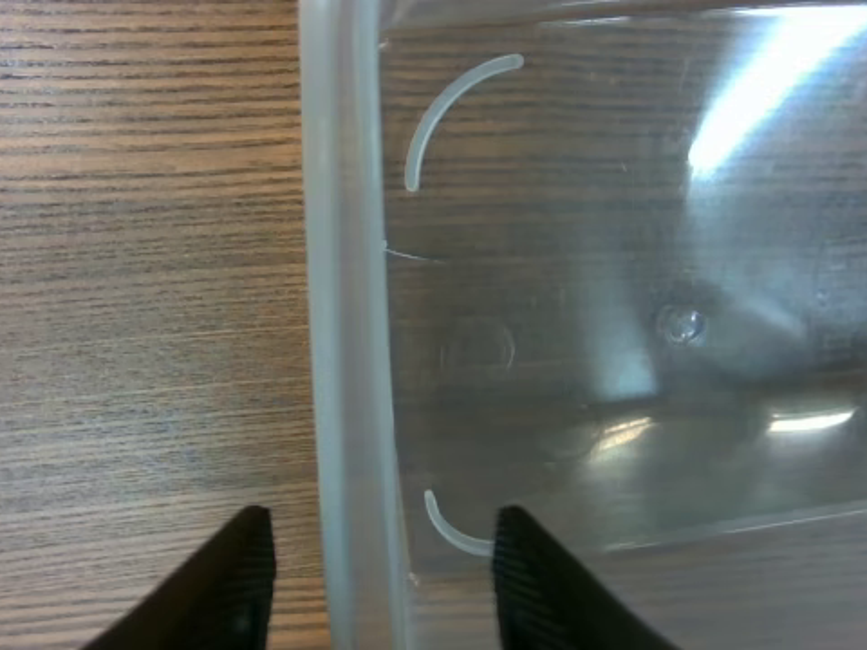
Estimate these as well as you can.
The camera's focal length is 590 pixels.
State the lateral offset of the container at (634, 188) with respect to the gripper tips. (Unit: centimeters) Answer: Roughly 6.4cm right for the container at (634, 188).
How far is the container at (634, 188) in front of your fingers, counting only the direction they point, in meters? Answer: I'd say 0.079m.
